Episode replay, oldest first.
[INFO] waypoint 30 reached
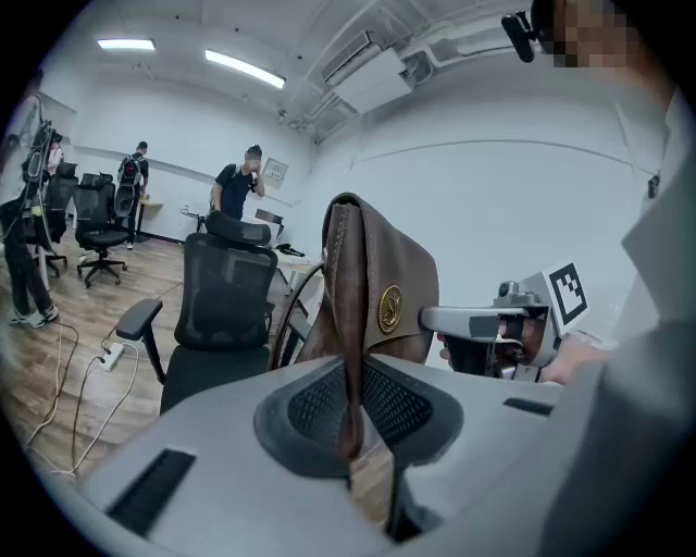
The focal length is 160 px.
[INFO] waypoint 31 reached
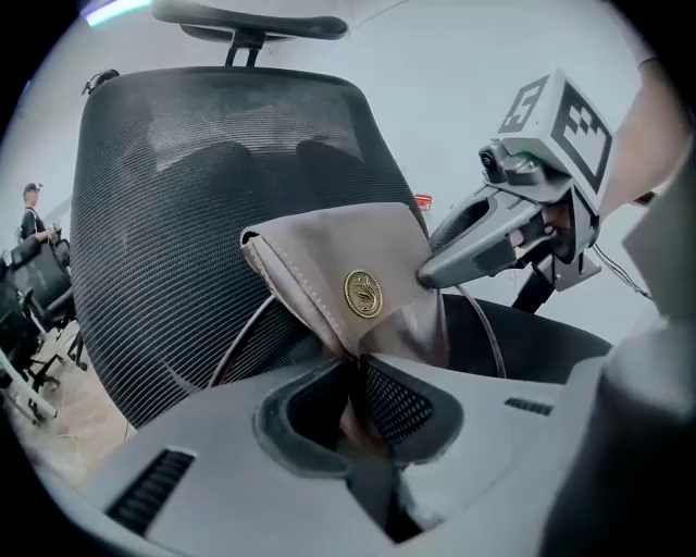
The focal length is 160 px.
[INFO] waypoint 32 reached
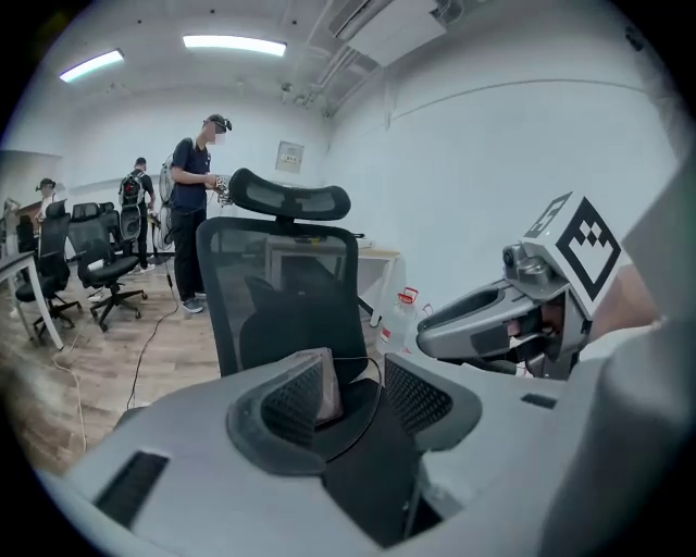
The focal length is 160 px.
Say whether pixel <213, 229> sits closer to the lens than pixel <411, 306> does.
yes
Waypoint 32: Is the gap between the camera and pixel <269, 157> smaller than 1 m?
no
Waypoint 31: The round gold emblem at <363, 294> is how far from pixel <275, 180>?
approx 0.14 m
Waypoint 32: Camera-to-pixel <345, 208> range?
0.50 m from the camera.
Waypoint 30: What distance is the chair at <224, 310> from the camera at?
It's 0.70 m away.
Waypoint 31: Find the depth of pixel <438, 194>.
It's about 0.85 m away.
